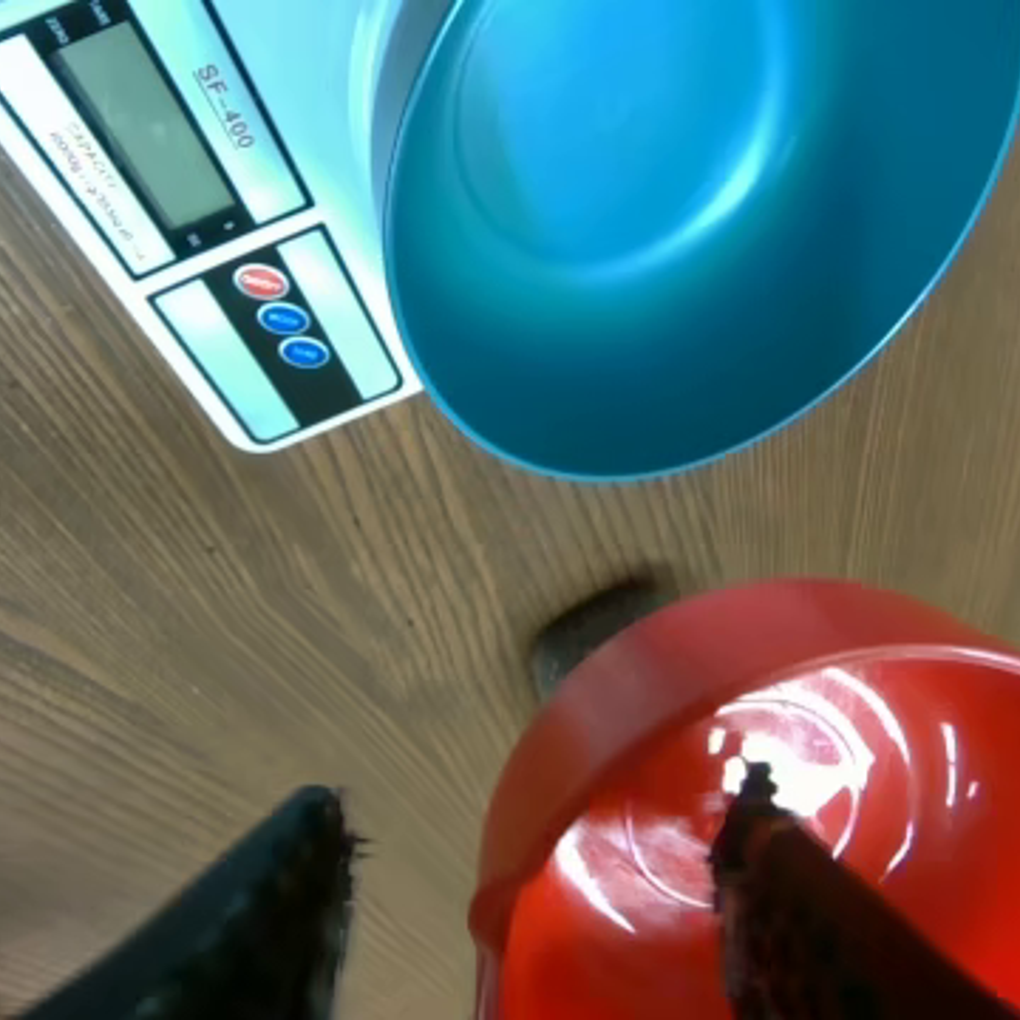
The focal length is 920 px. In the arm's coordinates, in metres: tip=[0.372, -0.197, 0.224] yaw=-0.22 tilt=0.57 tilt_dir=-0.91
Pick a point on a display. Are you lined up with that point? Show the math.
Display: at (106, 66)
Spot straight below the gripper: (171, 88)
Offset right in the picture ≈ -0.013 m
Offset up in the picture ≈ 0.007 m
Picture right, in the arm's axes = (cos(yaw), sin(yaw)) = (cos(-0.22), sin(-0.22)) = (0.976, -0.218)
Picture up, in the arm's axes = (-sin(yaw), cos(yaw)) = (0.218, 0.976)
Move = offset right * picture right + offset up * picture up = -0.013 * (0.976, -0.218) + 0.007 * (0.218, 0.976) = (-0.011, 0.010) m
Target = tip + move = (0.372, -0.197) + (-0.011, 0.010) = (0.361, -0.187) m
Distance to move = sqrt((-0.011)^2 + 0.010^2) = 0.015 m
Lined up (within 0.02 m)? 0.015 < 0.02, so yes
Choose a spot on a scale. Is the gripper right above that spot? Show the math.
Scale: at (188, 114)
Spot straight below the gripper: (171, 88)
Offset right in the picture ≈ 0.003 m
Offset up in the picture ≈ -0.007 m
Picture right, in the arm's axes = (cos(yaw), sin(yaw)) = (cos(-0.22), sin(-0.22)) = (0.976, -0.218)
Picture up, in the arm's axes = (-sin(yaw), cos(yaw)) = (0.218, 0.976)
Move = offset right * picture right + offset up * picture up = 0.003 * (0.976, -0.218) + (-0.007) * (0.218, 0.976) = (0.001, -0.007) m
Target = tip + move = (0.372, -0.197) + (0.001, -0.007) = (0.373, -0.204) m
Distance to move = sqrt(0.001^2 + (-0.007)^2) = 0.007 m
Lined up (within 0.02 m)? 0.007 < 0.02, so yes
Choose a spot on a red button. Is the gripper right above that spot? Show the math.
Red button: at (264, 281)
Spot straight below the gripper: (171, 88)
Offset right in the picture ≈ 0.012 m
Offset up in the picture ≈ -0.058 m
Picture right, in the arm's axes = (cos(yaw), sin(yaw)) = (cos(-0.22), sin(-0.22)) = (0.976, -0.218)
Picture up, in the arm's axes = (-sin(yaw), cos(yaw)) = (0.218, 0.976)
Move = offset right * picture right + offset up * picture up = 0.012 * (0.976, -0.218) + (-0.058) * (0.218, 0.976) = (-0.001, -0.059) m
Target = tip + move = (0.372, -0.197) + (-0.001, -0.059) = (0.371, -0.256) m
Distance to move = sqrt((-0.001)^2 + (-0.059)^2) = 0.059 m
Lined up (within 0.02 m)? 0.059 >= 0.02, so no
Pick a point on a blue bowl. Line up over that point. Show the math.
Blue bowl: at (698, 168)
Spot straight below the gripper: (171, 88)
Offset right in the picture ≈ 0.143 m
Offset up in the picture ≈ -0.038 m
Picture right, in the arm's axes = (cos(yaw), sin(yaw)) = (cos(-0.22), sin(-0.22)) = (0.976, -0.218)
Picture up, in the arm's axes = (-sin(yaw), cos(yaw)) = (0.218, 0.976)
Move = offset right * picture right + offset up * picture up = 0.143 * (0.976, -0.218) + (-0.038) * (0.218, 0.976) = (0.131, -0.068) m
Target = tip + move = (0.372, -0.197) + (0.131, -0.068) = (0.503, -0.265) m
Distance to move = sqrt(0.131^2 + (-0.068)^2) = 0.148 m
Lined up before the move (within 0.02 m)? 0.148 >= 0.02, so no
